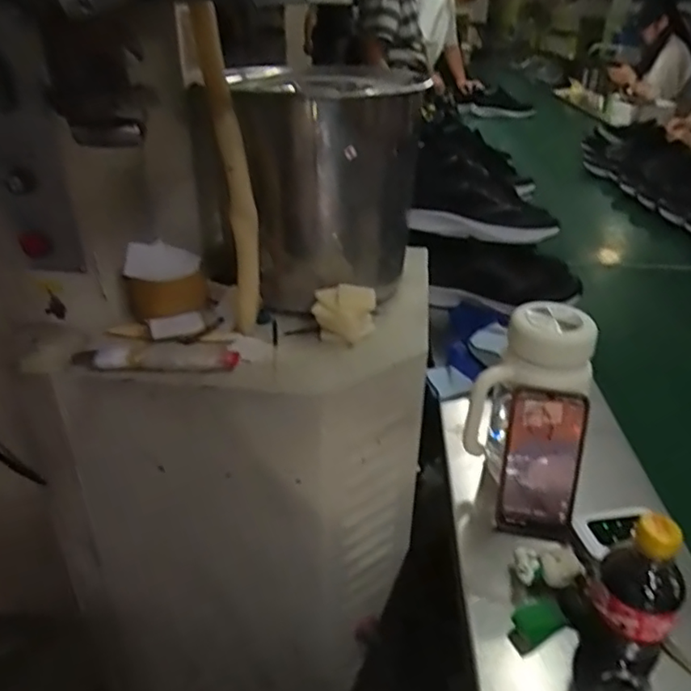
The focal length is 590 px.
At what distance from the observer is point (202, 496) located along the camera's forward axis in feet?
2.193

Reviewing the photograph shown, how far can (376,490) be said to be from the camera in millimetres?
675

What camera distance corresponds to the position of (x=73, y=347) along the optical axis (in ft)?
2.017

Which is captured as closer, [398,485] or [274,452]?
[274,452]

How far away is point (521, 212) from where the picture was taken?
1022 millimetres

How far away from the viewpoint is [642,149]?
2129 millimetres

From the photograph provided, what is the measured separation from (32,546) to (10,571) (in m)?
0.087

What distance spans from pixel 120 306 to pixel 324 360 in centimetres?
24.3

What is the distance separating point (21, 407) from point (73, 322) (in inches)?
22.12

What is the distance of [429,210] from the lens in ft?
3.405

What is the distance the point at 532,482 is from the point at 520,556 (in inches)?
3.21

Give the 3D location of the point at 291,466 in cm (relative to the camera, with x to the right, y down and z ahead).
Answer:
(-5.6, 12.4, 61.0)

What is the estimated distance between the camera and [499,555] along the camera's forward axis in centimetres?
72.2

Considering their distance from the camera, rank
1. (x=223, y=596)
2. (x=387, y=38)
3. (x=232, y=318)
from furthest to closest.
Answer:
1. (x=387, y=38)
2. (x=223, y=596)
3. (x=232, y=318)

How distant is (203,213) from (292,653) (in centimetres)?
58.4

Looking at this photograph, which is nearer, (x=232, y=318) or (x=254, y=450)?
(x=254, y=450)

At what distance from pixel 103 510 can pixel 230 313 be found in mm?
326

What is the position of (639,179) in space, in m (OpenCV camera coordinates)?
(0.847, -0.480, 1.690)

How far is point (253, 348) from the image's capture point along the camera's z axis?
62.7cm

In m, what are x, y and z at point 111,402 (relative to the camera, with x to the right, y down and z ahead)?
(-0.240, 0.058, 0.602)

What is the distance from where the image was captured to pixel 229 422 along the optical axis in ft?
1.905

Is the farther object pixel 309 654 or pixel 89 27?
pixel 309 654

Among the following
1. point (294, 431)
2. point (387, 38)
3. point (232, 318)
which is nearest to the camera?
point (294, 431)
